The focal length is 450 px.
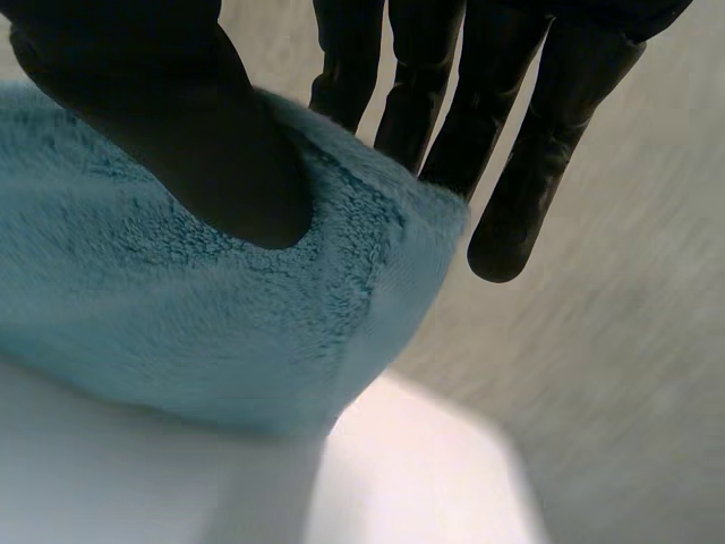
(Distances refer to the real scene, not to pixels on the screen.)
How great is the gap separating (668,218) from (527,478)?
0.440 m

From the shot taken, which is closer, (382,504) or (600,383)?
(382,504)

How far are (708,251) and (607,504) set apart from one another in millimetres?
413

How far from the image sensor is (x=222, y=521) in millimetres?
328

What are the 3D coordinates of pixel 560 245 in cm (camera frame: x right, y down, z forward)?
(28.5, -3.2, 62.8)

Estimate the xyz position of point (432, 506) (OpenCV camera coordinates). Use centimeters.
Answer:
(7.6, 24.5, 45.8)

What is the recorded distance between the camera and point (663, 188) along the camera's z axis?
593mm

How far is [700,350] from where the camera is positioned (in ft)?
2.071

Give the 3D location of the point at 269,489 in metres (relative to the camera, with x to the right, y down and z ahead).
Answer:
(-0.075, 0.185, 0.373)

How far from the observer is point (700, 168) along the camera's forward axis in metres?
0.582

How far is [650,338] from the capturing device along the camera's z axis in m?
0.636

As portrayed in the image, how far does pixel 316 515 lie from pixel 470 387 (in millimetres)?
374

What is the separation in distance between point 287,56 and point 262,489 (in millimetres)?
549

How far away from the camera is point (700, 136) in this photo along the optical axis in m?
0.572

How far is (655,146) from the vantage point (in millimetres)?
582

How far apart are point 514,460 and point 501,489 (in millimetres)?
161

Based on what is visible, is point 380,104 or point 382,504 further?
point 380,104

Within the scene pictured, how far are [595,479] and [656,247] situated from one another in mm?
367

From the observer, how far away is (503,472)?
59.5cm

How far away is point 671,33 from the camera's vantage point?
0.558 metres
